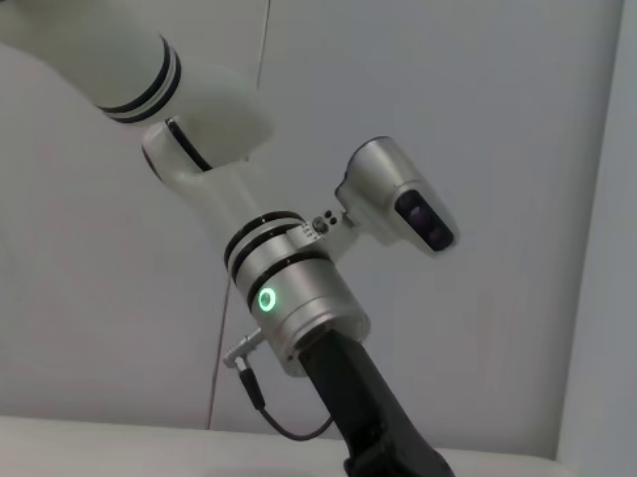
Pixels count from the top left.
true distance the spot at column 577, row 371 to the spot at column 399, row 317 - 19.7 cm
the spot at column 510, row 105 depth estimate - 80.6 cm
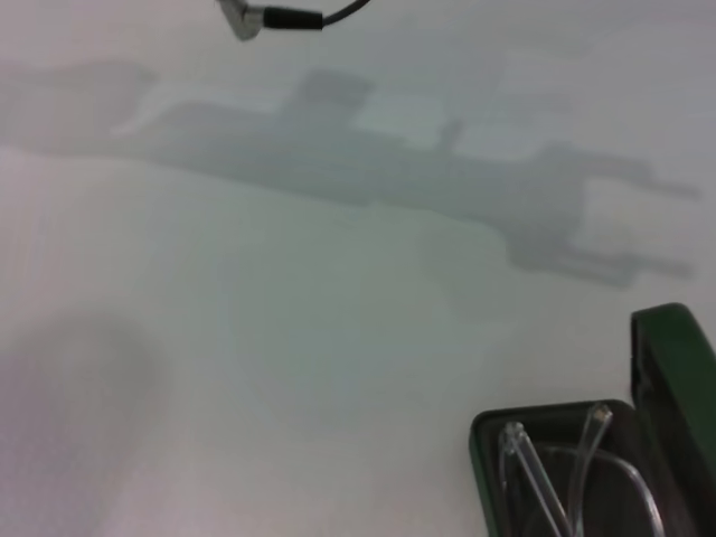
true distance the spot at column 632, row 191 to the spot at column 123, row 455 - 28.1 cm
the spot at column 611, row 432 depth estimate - 26.4 cm
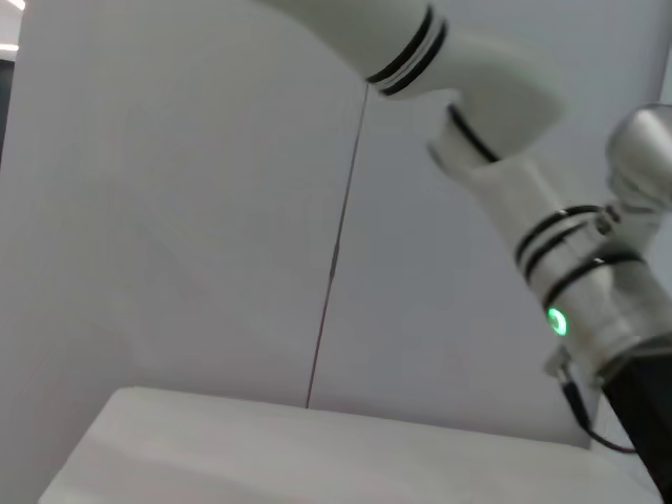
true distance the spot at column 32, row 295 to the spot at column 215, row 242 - 20.2 cm
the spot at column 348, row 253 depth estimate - 74.9 cm
